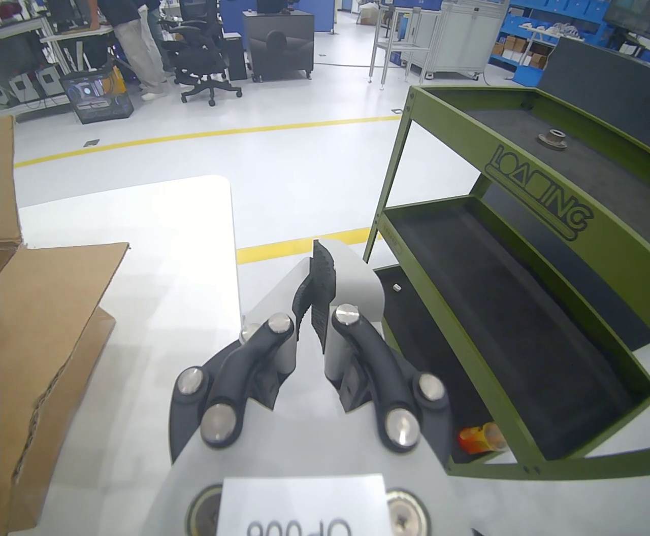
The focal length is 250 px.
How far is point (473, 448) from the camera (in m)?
0.584
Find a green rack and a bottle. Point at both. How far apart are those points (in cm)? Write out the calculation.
Green rack: at (522, 300), depth ~ 56.6 cm
Bottle: at (486, 438), depth ~ 53.9 cm
Gap in the image plane ~ 34.0 cm
Depth gap = 56.6 - 53.9 = 2.7 cm
Distance = sqrt(gap in the image plane**2 + depth gap**2) = sqrt(34.0**2 + 2.7**2) = 34.1 cm
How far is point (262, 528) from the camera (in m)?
0.042
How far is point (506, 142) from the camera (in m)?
0.319
